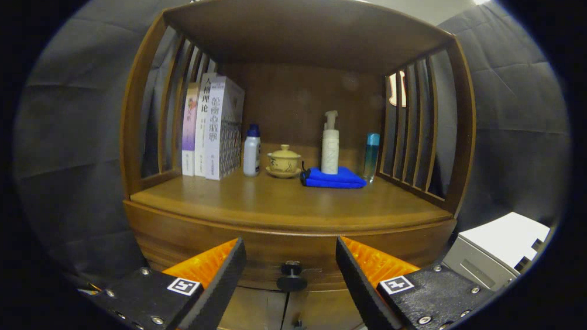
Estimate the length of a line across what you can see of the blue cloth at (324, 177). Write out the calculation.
True size ~ 13.4 cm
Endpoints: (301, 177), (360, 177)
Size in the image = 360 - 301 = 59 px
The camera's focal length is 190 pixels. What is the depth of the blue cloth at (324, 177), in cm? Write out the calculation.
Depth = focal length * true size / size in the image = 190 * 13.4 / 59 = 43.2 cm
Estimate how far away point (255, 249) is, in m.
0.216
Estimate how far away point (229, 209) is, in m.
0.257
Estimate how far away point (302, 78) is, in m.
0.528
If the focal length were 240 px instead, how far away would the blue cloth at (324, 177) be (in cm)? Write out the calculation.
Depth = focal length * true size / size in the image = 240 * 13.4 / 59 = 54.5 cm
